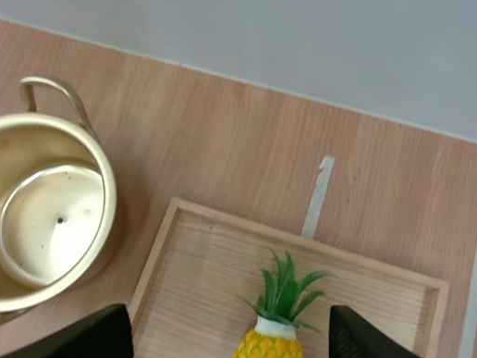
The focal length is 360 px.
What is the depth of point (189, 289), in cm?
33.0
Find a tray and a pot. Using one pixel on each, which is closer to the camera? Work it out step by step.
Tray: pixel (190, 318), depth ≈ 32.4 cm
Pot: pixel (44, 186), depth ≈ 36.3 cm
Compare the depths: 32.4 < 36.3
Closer: tray
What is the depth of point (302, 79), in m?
0.35
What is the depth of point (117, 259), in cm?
34.7
